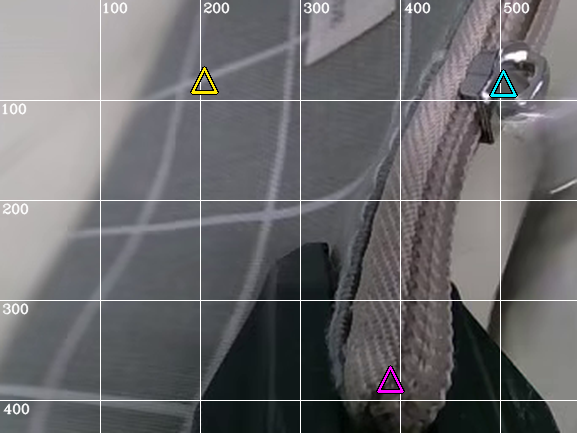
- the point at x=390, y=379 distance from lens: 6.1cm
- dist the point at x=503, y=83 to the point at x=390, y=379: 3.7cm
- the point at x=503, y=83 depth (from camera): 7.6cm
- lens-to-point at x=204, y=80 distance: 16.5cm
